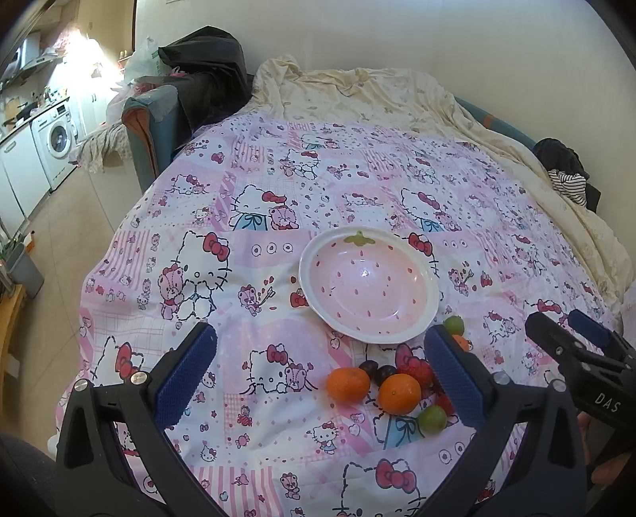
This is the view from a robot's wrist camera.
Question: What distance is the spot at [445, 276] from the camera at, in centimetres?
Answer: The spot at [445, 276] sits about 35.9 centimetres away.

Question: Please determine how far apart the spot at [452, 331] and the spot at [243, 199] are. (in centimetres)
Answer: Roughly 38.7 centimetres.

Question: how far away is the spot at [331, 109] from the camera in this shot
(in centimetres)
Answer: Roughly 95.5 centimetres from the viewpoint.

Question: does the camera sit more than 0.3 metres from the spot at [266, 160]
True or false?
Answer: True

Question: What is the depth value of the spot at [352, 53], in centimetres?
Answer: Depth: 112.8 centimetres.

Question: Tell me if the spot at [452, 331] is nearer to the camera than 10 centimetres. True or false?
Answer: False

